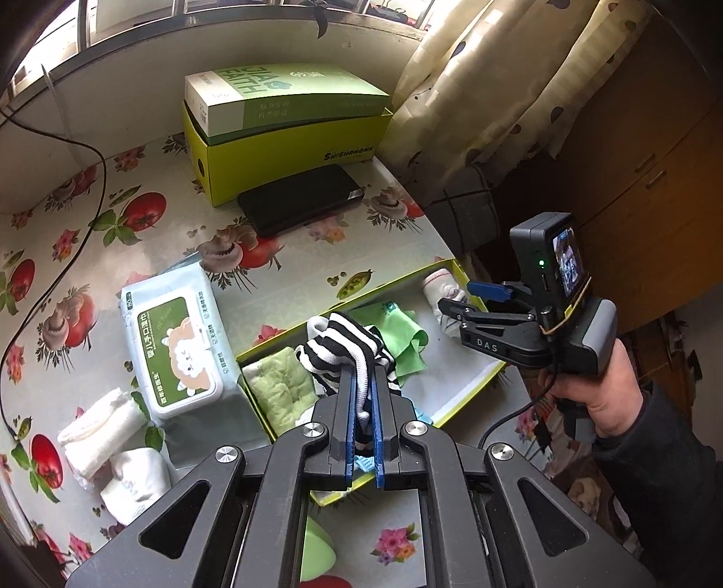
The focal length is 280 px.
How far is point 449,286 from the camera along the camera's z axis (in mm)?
315

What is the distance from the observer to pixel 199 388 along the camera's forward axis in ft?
0.562

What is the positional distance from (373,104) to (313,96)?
0.327ft

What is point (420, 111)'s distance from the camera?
35.5 centimetres

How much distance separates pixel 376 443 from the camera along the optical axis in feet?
0.255

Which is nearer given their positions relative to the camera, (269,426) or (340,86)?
(269,426)

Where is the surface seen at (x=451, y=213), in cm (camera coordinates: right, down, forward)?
(23.5, -22.9, 65.7)

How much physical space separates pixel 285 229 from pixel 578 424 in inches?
15.16

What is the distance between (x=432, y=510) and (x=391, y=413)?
0.132ft

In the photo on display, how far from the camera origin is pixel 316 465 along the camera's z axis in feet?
0.225

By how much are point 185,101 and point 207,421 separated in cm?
37.8

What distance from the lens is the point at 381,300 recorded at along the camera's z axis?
1.020 feet

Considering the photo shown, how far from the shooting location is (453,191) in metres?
0.661

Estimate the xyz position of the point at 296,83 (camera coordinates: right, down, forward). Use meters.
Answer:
(-0.074, -0.257, 0.243)

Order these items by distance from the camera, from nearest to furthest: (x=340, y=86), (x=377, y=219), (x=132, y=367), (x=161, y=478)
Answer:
(x=161, y=478)
(x=132, y=367)
(x=340, y=86)
(x=377, y=219)

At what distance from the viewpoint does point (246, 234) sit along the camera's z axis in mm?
304

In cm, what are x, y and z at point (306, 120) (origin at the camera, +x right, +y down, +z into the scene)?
(-6.3, -21.4, 27.1)

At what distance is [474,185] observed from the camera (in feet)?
2.267

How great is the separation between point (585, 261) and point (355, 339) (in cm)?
95.9

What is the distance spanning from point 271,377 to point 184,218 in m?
0.232

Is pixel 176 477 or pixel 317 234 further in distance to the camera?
pixel 317 234

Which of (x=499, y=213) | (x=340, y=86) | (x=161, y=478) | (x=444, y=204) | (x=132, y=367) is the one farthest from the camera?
(x=499, y=213)
